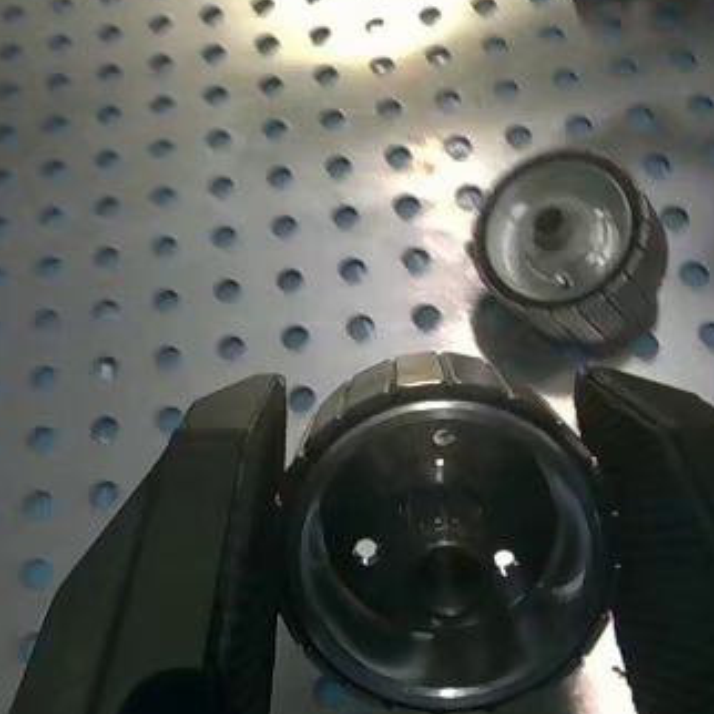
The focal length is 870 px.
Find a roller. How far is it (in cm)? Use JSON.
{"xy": [444, 535], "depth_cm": 9.1}
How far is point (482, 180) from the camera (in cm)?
20.5
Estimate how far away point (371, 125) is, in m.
0.22
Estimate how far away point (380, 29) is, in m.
0.23
